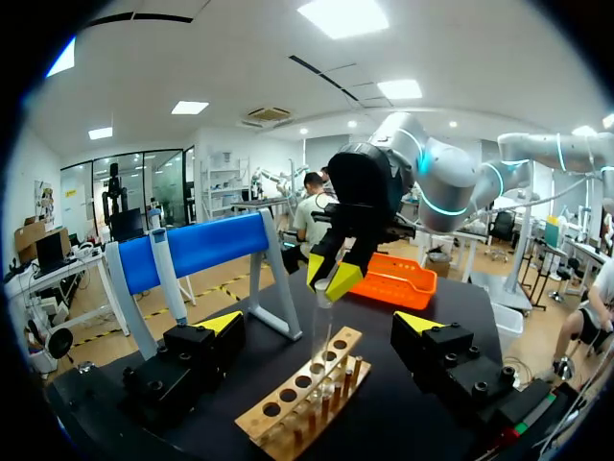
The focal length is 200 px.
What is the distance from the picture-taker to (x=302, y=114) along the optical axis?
152.54 inches

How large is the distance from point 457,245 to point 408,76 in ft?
9.959

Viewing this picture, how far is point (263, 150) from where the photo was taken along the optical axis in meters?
5.211

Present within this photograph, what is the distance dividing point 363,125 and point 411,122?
4.841m

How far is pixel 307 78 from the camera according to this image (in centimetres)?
219.3

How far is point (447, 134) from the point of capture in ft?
12.506

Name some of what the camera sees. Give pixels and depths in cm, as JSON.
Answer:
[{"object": "tube", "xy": [320, 332], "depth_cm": 21.0}]

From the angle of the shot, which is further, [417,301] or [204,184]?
[204,184]

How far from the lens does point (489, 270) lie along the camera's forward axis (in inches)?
89.65

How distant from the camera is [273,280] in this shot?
7.380 feet

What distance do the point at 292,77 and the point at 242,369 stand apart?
10.176ft

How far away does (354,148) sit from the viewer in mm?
194

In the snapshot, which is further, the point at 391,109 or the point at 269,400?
the point at 391,109

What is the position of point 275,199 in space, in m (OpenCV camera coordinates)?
(-0.717, -0.726, 3.522)

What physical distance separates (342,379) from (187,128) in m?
5.366

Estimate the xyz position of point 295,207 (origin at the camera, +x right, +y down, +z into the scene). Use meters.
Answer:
(-0.321, -0.488, 3.048)

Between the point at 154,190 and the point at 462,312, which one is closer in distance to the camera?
the point at 462,312

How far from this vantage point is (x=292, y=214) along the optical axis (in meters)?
3.048
